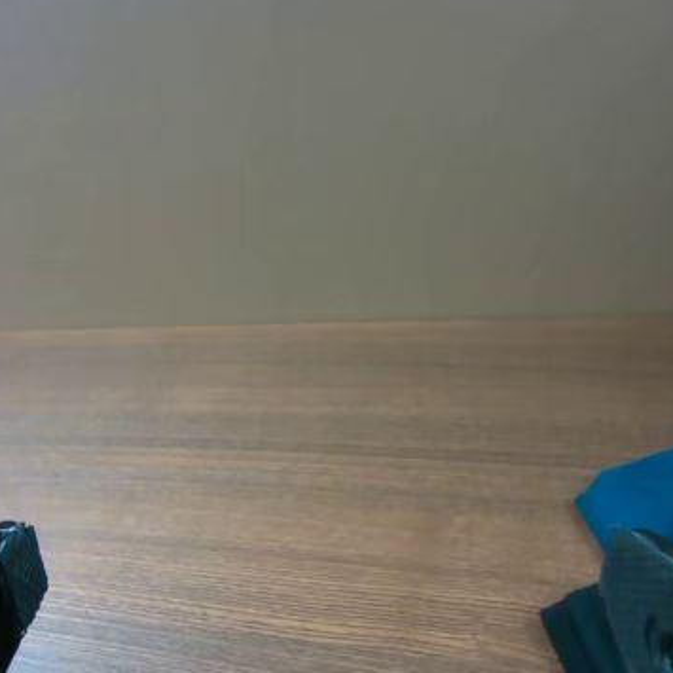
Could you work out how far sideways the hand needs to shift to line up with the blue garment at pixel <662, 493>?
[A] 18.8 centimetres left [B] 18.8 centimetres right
[B] 18.8 centimetres right
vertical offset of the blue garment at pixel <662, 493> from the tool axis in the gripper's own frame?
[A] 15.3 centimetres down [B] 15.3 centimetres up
[A] 15.3 centimetres down
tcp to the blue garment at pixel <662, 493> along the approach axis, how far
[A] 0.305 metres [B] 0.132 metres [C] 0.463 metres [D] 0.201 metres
[D] 0.201 metres
